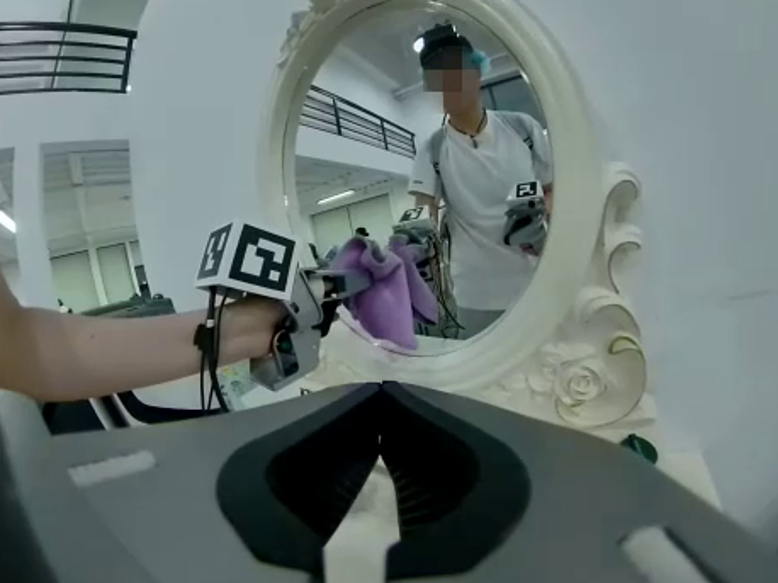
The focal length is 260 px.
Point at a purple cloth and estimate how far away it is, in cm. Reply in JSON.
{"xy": [386, 310], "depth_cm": 33.5}
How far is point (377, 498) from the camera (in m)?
0.310
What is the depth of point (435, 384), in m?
0.358
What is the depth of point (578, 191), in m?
0.219
